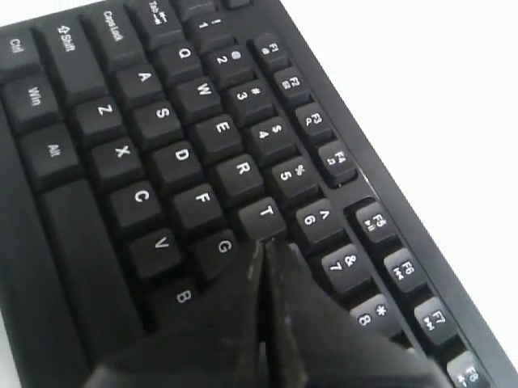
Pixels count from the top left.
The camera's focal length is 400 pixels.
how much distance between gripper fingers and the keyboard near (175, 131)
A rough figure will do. 7cm
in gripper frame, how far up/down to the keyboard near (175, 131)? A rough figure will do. 4cm up
